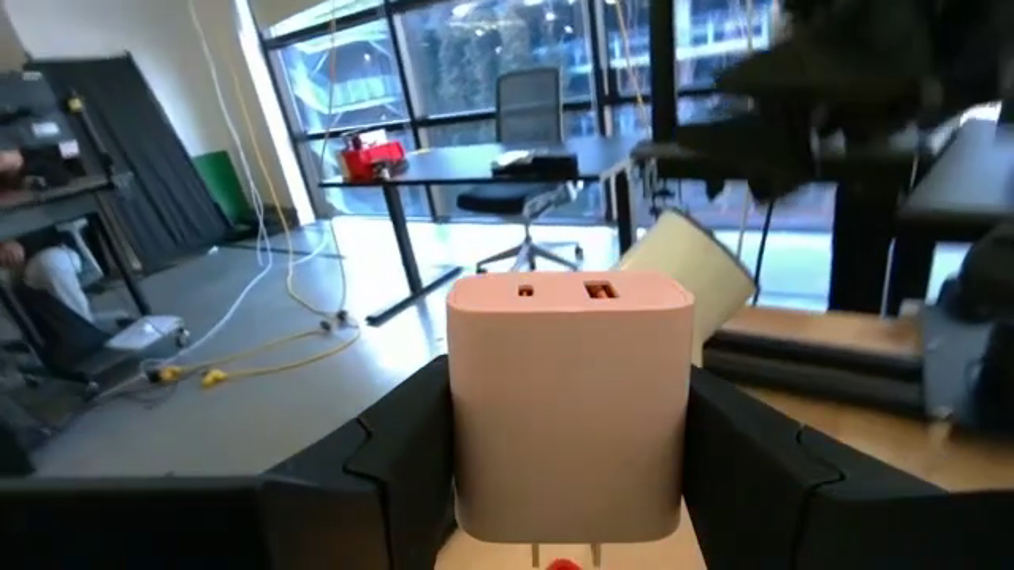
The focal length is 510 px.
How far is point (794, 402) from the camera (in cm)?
47.1
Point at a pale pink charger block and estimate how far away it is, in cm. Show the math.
Pixel: (571, 388)
Edge pixels: (453, 407), (685, 407)
Apparent size = 685 - 453 = 232 px
True size ≈ 3.9 cm
Depth = focal length * true size / apparent size = 510 * 3.9 / 232 = 8.6 cm
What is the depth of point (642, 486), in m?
0.089
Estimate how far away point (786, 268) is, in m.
2.444
